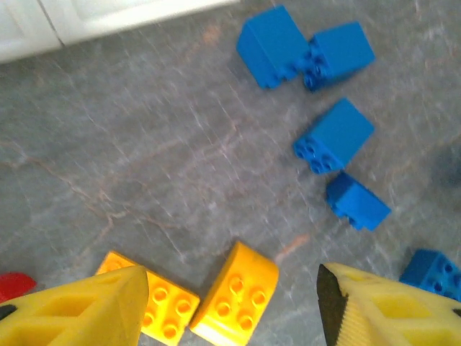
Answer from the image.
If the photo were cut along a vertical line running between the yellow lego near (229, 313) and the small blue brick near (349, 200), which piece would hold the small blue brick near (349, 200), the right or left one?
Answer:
right
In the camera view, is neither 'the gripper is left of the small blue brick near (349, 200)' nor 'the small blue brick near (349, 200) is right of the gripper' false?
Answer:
yes
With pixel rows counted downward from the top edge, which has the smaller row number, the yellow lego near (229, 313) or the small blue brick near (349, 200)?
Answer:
the small blue brick
